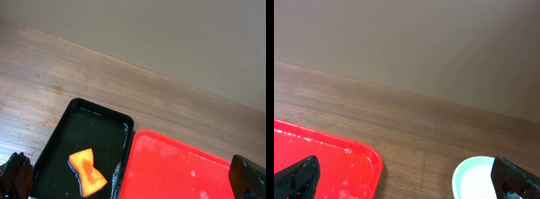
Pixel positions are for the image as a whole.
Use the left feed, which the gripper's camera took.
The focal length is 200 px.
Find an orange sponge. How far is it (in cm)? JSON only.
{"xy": [87, 172], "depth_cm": 43.4}
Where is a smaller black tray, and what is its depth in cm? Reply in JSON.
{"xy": [57, 150], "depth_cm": 47.6}
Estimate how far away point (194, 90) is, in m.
0.81
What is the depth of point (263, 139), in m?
0.75
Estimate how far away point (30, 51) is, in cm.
67.0
